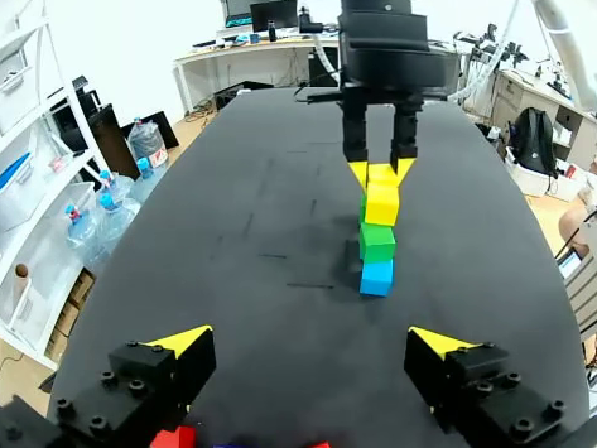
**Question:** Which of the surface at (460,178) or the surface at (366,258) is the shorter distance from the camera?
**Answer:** surface at (366,258)

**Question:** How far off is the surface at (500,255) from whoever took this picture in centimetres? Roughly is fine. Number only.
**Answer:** 28

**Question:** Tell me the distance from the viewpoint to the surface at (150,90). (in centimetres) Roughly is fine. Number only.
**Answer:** 214

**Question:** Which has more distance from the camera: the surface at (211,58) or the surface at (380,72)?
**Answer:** surface at (211,58)

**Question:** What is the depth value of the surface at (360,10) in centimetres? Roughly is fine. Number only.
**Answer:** 15

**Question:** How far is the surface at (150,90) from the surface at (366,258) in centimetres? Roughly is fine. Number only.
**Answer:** 282

